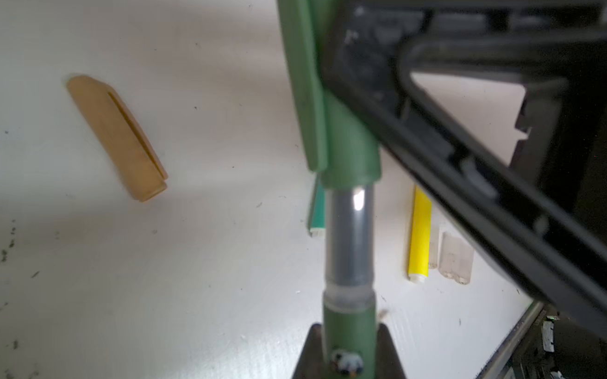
<question>Checking: how far is point <35, 164> from point <171, 297>?
1: 3.5 centimeters 2: 16.7 centimeters 3: 7.6 centimeters</question>
<answer>3</answer>
<question>Point <515, 378> and point <171, 297>: which one is nearer to the camera?
1: point <171, 297> 2: point <515, 378></question>
<answer>1</answer>
<question>Depth of point <112, 152> from the viewer?
1: 15.3 centimeters 2: 8.5 centimeters</question>
<answer>1</answer>
<question>What's the distance from my viewpoint to point <134, 258>?
1: 15.6 centimeters 2: 9.6 centimeters</question>
<answer>1</answer>
<question>Please verify whether the lens is less than 8 centimeters from point <69, 103>.
1: Yes 2: No</question>
<answer>2</answer>
